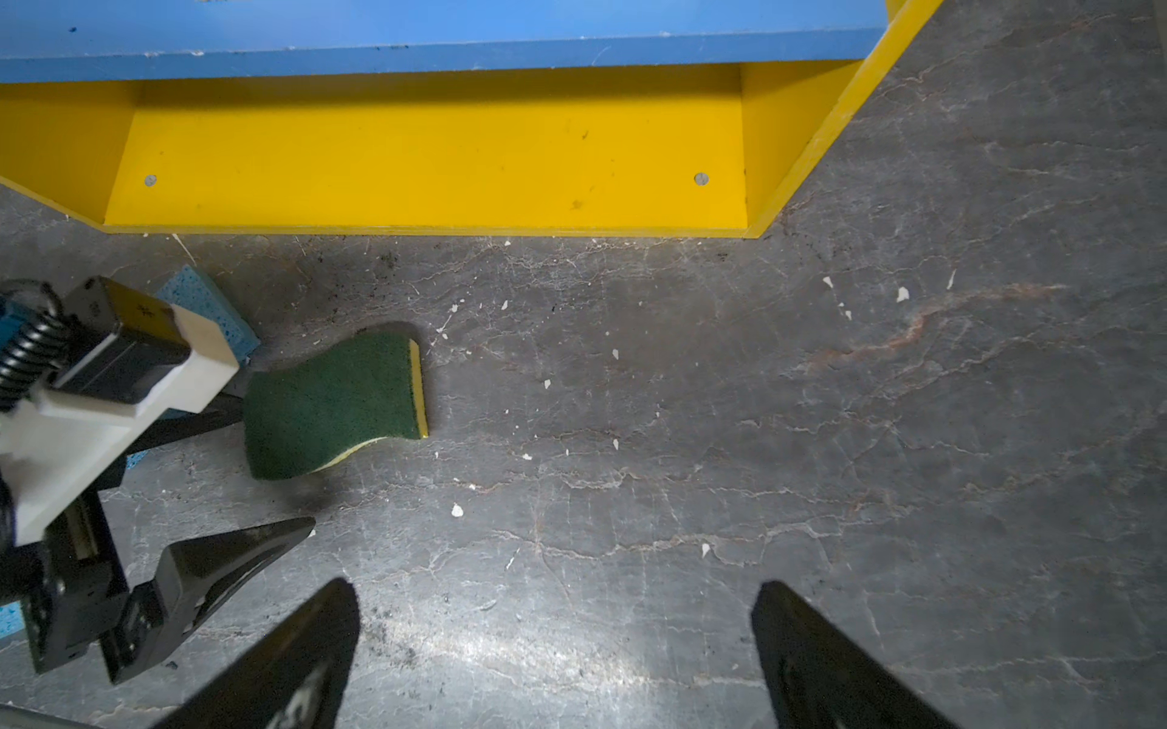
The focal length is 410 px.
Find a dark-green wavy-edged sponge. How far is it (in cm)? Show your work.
Location: (342, 401)
Opposite edges: (245, 430), (421, 377)
Size in pixels = sqrt((421 - 245)**2 + (430 - 377)**2) = 184 px
True size ~ 11.6 cm
Distance = focal length * true size / size in pixels = 410 * 11.6 / 184 = 25.8 cm
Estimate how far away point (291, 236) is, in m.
0.314
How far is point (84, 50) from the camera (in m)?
0.173
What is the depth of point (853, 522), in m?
0.249
